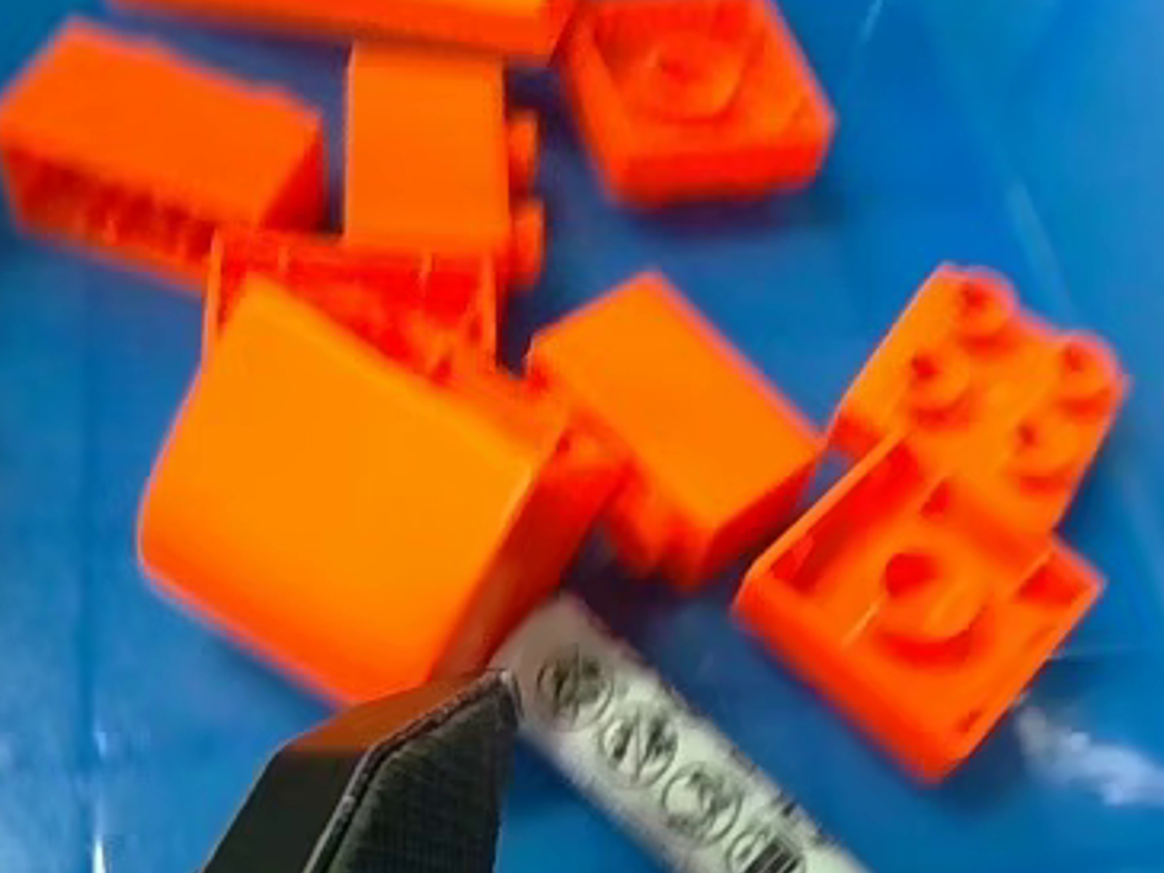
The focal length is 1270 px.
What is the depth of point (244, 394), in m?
0.11
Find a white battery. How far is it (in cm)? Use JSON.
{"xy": [605, 717], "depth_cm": 12.9}
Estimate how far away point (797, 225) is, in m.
0.18
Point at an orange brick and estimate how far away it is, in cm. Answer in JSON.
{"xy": [135, 151], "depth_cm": 13.9}
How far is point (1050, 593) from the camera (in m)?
0.15
